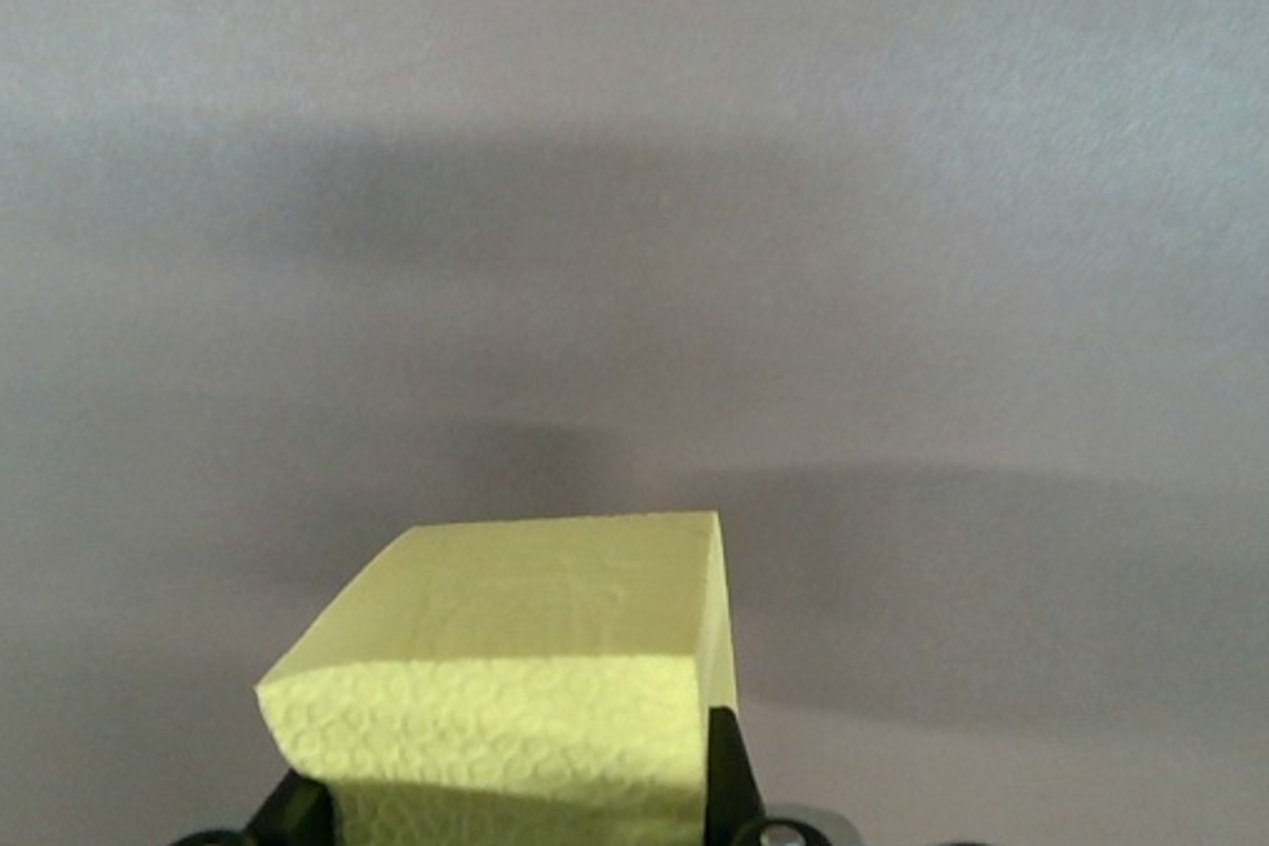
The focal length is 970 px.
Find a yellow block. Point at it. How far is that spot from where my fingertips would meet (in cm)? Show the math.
Where the fingertips would meet: pixel (530, 749), depth ≈ 16.4 cm
Yellow block: pixel (501, 694), depth ≈ 12.0 cm
Ahead = object depth - fingertip depth = 12.0 - 16.4 = -4.4 cm
Right of the fingertips ≈ -0.1 cm
Down from the fingertips ≈ -2.3 cm
Straight-line distance = sqrt(ahead^2 + right^2 + down^2) = sqrt((-4.4)^2 + (-0.1)^2 + (-2.3)^2) = 5.0 cm
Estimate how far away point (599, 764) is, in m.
0.121
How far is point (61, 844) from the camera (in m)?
0.323
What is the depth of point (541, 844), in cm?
12.5
